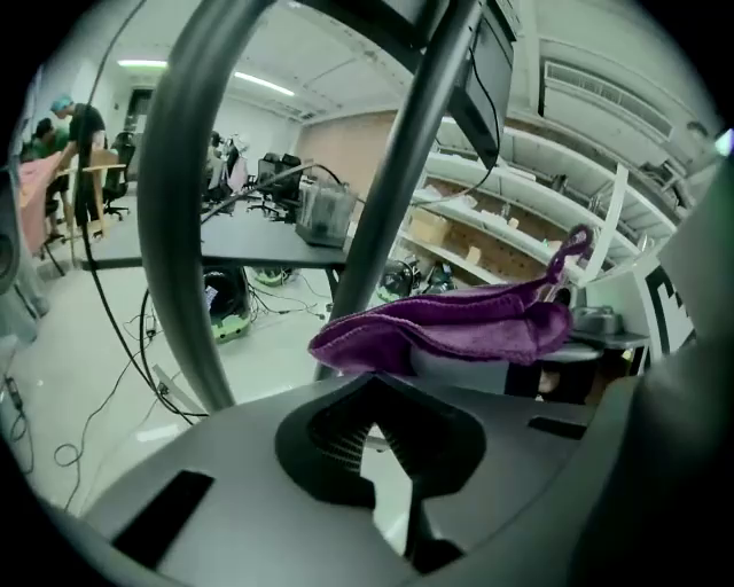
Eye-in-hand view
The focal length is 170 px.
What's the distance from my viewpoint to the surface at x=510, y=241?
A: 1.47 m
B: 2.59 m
A

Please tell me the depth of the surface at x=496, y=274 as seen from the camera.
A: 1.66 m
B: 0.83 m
A

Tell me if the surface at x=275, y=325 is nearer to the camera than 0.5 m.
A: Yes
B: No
B

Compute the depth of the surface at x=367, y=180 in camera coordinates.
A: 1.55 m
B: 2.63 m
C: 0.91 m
B

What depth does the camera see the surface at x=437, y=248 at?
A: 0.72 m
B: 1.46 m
B

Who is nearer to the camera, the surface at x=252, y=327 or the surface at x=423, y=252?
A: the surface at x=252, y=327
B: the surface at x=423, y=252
A

